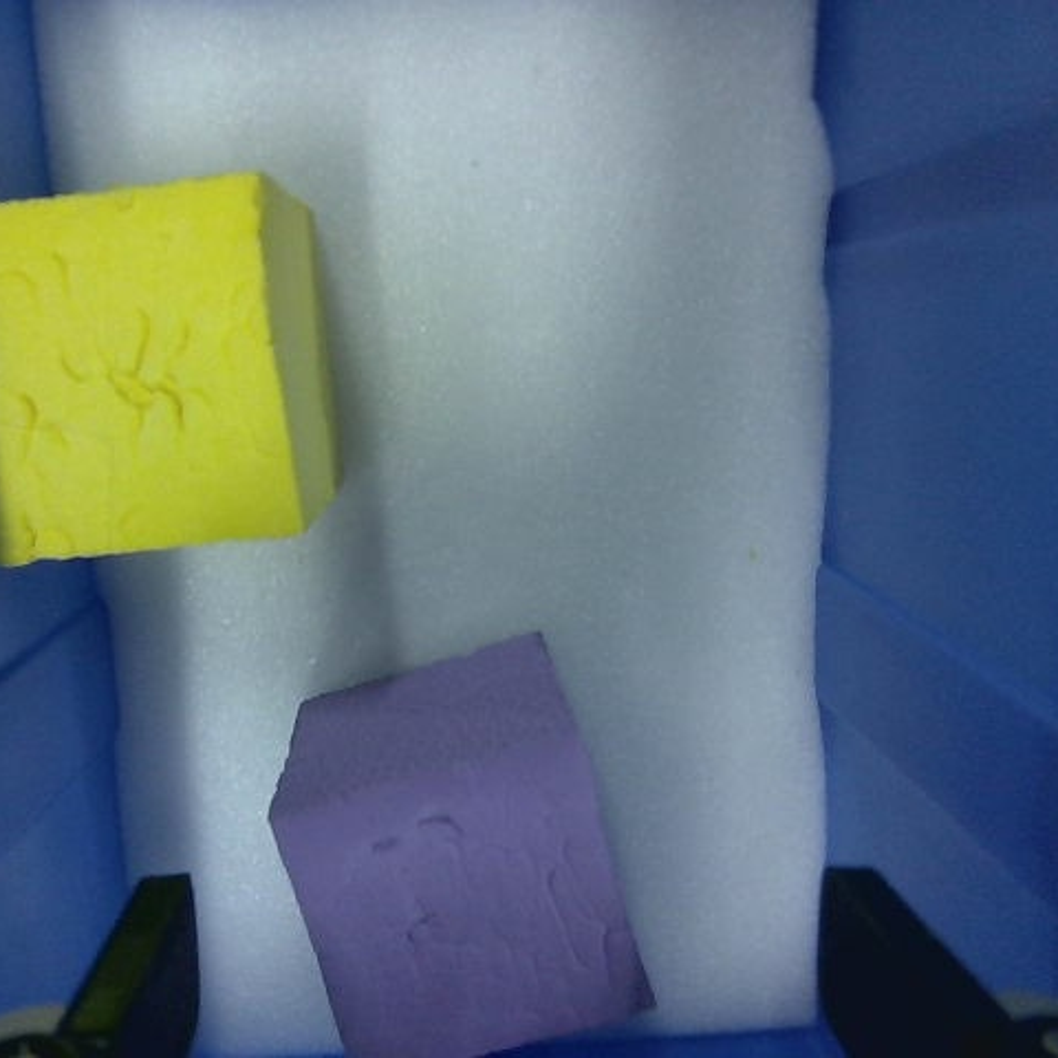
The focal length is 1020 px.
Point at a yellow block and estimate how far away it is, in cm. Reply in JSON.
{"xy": [128, 364], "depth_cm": 16.4}
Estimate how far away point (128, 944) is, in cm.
12.2
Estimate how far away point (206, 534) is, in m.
0.17
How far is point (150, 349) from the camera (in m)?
0.16
